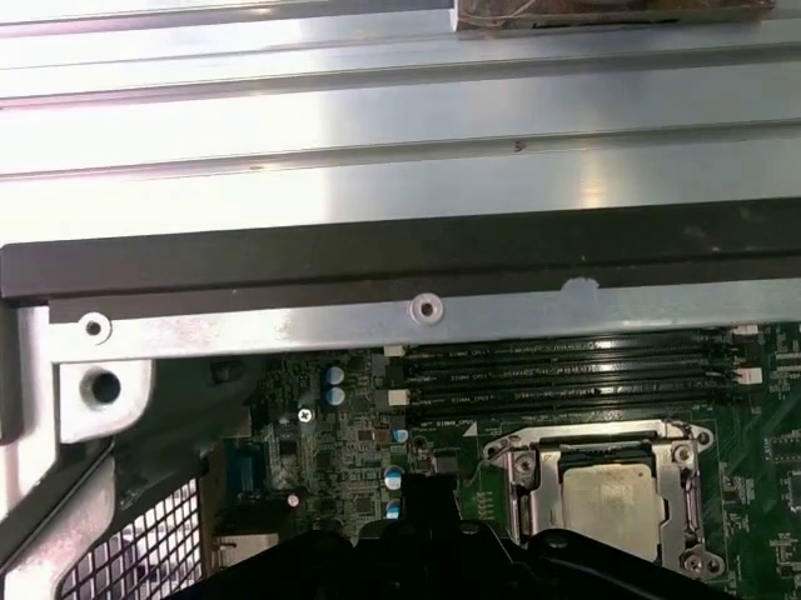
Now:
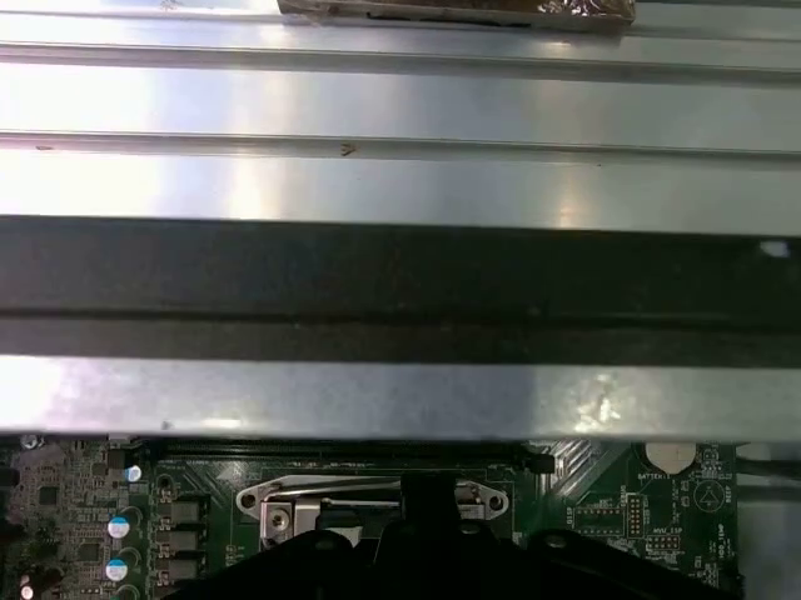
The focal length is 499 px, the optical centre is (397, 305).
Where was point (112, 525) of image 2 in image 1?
[388, 479]
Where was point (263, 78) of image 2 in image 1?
[445, 89]
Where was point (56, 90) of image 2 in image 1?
[270, 117]
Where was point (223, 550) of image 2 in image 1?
[474, 496]
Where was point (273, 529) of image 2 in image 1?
[520, 474]
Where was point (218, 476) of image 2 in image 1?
[464, 434]
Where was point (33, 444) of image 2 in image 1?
[307, 417]
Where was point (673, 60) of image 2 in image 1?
out of view
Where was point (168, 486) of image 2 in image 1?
[423, 446]
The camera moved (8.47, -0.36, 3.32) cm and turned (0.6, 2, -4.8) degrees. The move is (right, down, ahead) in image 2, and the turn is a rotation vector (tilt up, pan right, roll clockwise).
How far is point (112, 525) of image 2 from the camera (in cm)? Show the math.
In image 1: (388, 479)
Lens distortion: small
Without the rotation = (388, 479) rotated by (-0.6, -2, 4.8) degrees = (356, 483)
Parallax in x = 356 − 112 = 244 px
Pixels from centre = 356 − 397 = -41 px
Depth = (focal length × move right − pixels from centre × move ahead) ÷ parallax = (499 × 8.47 − (-41) × 3.32) ÷ 244 = (4226.53 − (-136.12)) ÷ 244 = 4362.65 ÷ 244 = 17.9 cm
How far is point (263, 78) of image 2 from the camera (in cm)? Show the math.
In image 1: (445, 89)
Lens distortion: small
Without the rotation = (445, 89) rotated by (-0.6, -2, 4.8) degrees = (445, 100)
Parallax in x = 445 − 263 = 182 px
Pixels from centre = 445 − 397 = 48 px
Depth = (focal length × move right − pixels from centre × move ahead) ÷ parallax = (499 × 8.47 − 48 × 3.32) ÷ 182 = (4226.53 − 159.36) ÷ 182 = 4067.17 ÷ 182 = 22.3 cm
